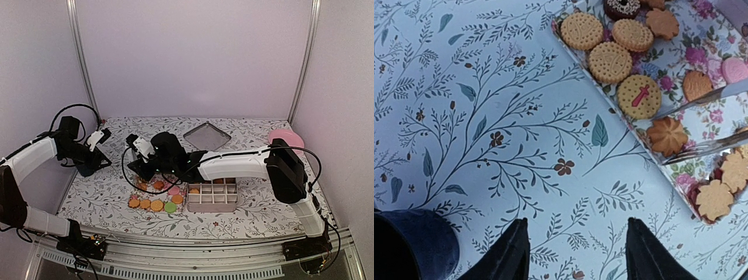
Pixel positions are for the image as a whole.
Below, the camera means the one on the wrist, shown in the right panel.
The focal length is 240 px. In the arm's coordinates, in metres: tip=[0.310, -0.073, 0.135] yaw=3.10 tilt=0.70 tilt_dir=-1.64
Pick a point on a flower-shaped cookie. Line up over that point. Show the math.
Flower-shaped cookie: at (666, 135)
Going straight down, the gripper lands at: (574, 197)
Error right in the image: about 0.093 m
Error up in the image: about 0.060 m
Image right, in the arm's axes = (cos(yaw), sin(yaw)) = (cos(3.10), sin(3.10)) = (-0.999, 0.042)
Image up, in the arm's axes = (-sin(yaw), cos(yaw)) = (-0.042, -0.999)
Move = error right * image right + error up * image up = 0.093 * (-0.999, 0.042) + 0.060 * (-0.042, -0.999) = (-0.095, -0.056) m
Goal = tip + move = (0.310, -0.073) + (-0.095, -0.056) = (0.215, -0.129) m
Length of the move = sqrt((-0.095)^2 + (-0.056)^2) = 0.110 m
Lined up before moving (within 0.02 m)? 0.110 >= 0.02, so no
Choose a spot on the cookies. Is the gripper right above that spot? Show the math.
Cookies: at (611, 62)
Going straight down, the gripper lands at: (574, 197)
Error right in the image: about 0.038 m
Error up in the image: about 0.138 m
Image right, in the arm's axes = (cos(yaw), sin(yaw)) = (cos(3.10), sin(3.10)) = (-0.999, 0.042)
Image up, in the arm's axes = (-sin(yaw), cos(yaw)) = (-0.042, -0.999)
Move = error right * image right + error up * image up = 0.038 * (-0.999, 0.042) + 0.138 * (-0.042, -0.999) = (-0.044, -0.136) m
Goal = tip + move = (0.310, -0.073) + (-0.044, -0.136) = (0.266, -0.209) m
Length of the move = sqrt((-0.044)^2 + (-0.136)^2) = 0.143 m
Lined up (within 0.02 m)? 0.143 >= 0.02, so no
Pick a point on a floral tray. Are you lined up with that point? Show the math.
Floral tray: at (703, 59)
Going straight down, the gripper lands at: (574, 197)
Error right in the image: about 0.161 m
Error up in the image: about 0.154 m
Image right, in the arm's axes = (cos(yaw), sin(yaw)) = (cos(3.10), sin(3.10)) = (-0.999, 0.042)
Image up, in the arm's axes = (-sin(yaw), cos(yaw)) = (-0.042, -0.999)
Move = error right * image right + error up * image up = 0.161 * (-0.999, 0.042) + 0.154 * (-0.042, -0.999) = (-0.167, -0.147) m
Goal = tip + move = (0.310, -0.073) + (-0.167, -0.147) = (0.143, -0.220) m
Length of the move = sqrt((-0.167)^2 + (-0.147)^2) = 0.222 m
Lined up (within 0.02 m)? 0.222 >= 0.02, so no
